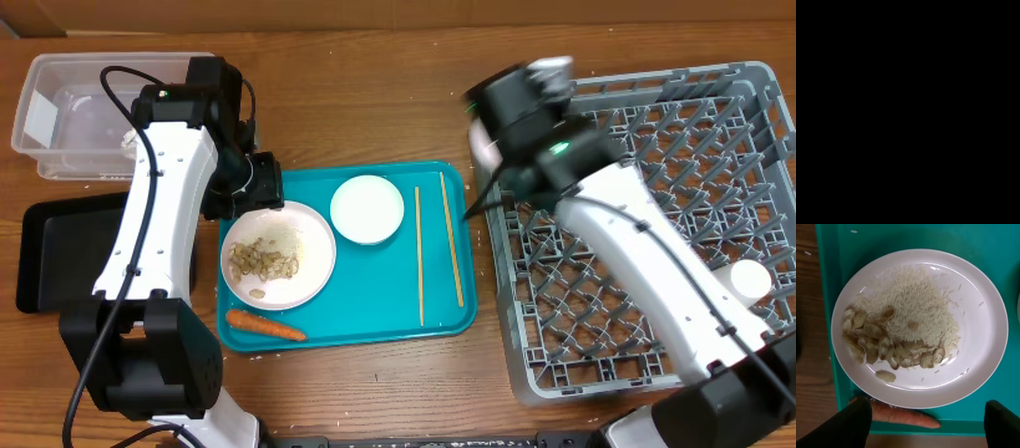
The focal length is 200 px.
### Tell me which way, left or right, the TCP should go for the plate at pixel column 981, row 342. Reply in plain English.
In this image, the plate at pixel column 981, row 342 sits on the gripper's right.

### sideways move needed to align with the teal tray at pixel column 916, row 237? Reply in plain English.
In the left-right direction, the teal tray at pixel column 916, row 237 is displaced from the claw by 1.1 cm left.

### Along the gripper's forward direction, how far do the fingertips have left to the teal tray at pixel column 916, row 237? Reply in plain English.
The remaining forward travel before the fingers are even with the teal tray at pixel column 916, row 237 is 14.3 cm.

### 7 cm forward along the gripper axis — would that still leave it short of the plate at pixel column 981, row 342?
Yes.

